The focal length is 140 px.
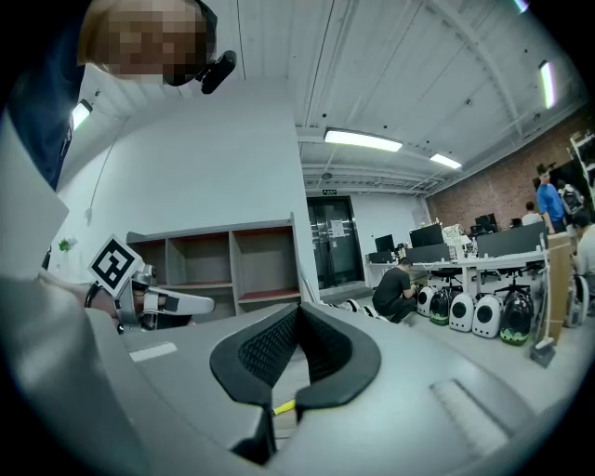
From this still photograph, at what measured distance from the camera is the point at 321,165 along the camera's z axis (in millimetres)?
2435

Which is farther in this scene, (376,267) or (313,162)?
(376,267)

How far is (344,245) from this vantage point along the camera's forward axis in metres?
3.600

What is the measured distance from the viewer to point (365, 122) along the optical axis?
1660mm

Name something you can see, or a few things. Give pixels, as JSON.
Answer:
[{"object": "yellow screwdriver", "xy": [284, 408]}]

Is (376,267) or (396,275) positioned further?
(376,267)

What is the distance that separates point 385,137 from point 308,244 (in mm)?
1925

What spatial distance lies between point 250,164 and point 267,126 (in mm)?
342

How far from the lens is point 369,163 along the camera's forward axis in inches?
104.49

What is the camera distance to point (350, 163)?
2.641 metres

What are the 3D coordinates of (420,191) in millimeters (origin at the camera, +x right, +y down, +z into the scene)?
(4012, -1423, 3719)

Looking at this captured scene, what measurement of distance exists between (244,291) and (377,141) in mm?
2181

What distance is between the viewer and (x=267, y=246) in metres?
0.644

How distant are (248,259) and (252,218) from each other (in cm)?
20.4

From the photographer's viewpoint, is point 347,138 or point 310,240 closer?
point 310,240

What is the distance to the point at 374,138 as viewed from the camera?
1.459 m

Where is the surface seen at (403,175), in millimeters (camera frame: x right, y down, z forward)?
(2641, -1515, 2939)

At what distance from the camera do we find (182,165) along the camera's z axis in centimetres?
67.1
